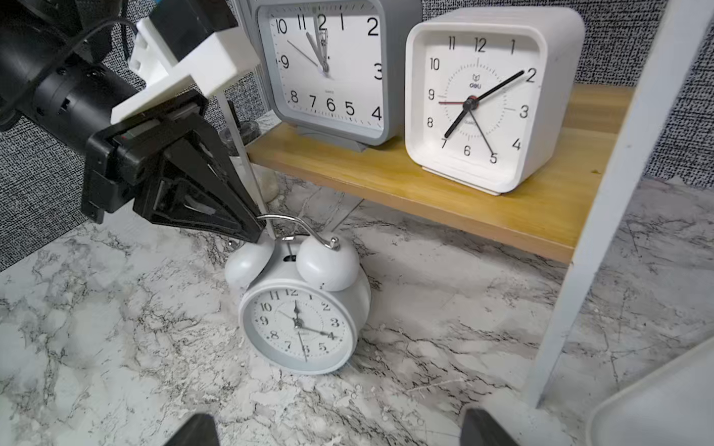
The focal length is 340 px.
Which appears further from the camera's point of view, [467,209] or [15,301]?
[15,301]

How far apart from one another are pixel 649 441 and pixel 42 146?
0.904 metres

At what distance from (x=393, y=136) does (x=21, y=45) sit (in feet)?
0.796

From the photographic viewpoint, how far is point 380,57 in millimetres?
248

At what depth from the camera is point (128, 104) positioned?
198 mm

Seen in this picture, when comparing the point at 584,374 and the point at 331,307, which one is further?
the point at 584,374

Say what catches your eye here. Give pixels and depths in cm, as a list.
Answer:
- white twin-bell alarm clock (300, 325): 28.1 cm
- grey-blue clock (327, 61): 28.2 cm
- small white square clock (480, 98): 20.5 cm

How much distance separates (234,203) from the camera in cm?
23.6

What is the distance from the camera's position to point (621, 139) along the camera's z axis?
136 millimetres

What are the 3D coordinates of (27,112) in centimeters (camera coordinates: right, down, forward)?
(-21.0, -6.5, 20.6)

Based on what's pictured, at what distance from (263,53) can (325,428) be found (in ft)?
1.040

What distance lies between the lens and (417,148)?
25.0cm

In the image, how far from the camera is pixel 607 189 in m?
0.150

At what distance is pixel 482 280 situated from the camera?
38.0cm

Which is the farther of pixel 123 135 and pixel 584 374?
pixel 584 374

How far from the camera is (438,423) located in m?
0.276

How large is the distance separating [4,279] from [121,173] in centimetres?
56.2

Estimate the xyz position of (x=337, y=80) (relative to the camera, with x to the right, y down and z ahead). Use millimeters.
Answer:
(-17, -109, 285)
